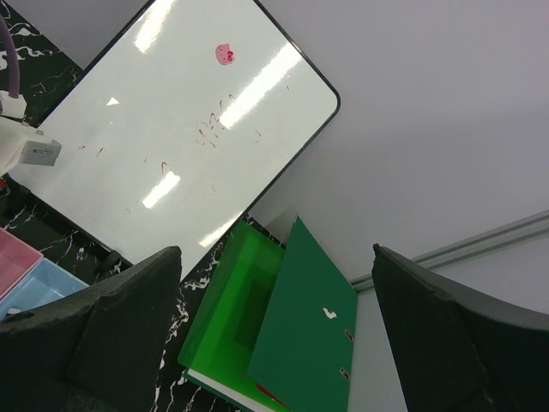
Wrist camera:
How far apart sideways are the gripper tips and the light blue bin near (48,282), and in what direction? Answer in a sentence.
The sideways correction needed to align the end effector with the light blue bin near (48,282) is 11.7 inches to the left.
I need to center on the pink bin near (20,257). Shift left or right? Answer in a sentence.
The lateral correction needed for the pink bin near (20,257) is to the left.
Give the along-axis distance from the fingertip plane to the pink bin near (20,257). Answer in a sentence.
In the pointing direction, the distance still to close between the jaws and the pink bin near (20,257) is 5.4 inches.
